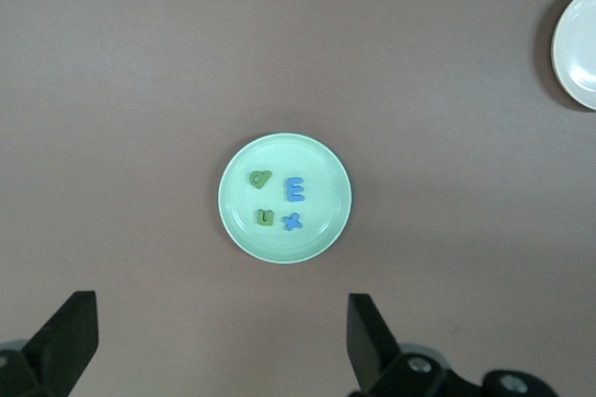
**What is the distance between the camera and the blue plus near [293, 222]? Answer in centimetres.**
about 66.0 centimetres

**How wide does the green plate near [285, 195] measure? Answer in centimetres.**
about 20.0 centimetres

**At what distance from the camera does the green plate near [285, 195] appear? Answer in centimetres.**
about 66.2 centimetres

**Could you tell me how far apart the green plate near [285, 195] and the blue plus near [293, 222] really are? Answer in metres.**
about 0.044 metres

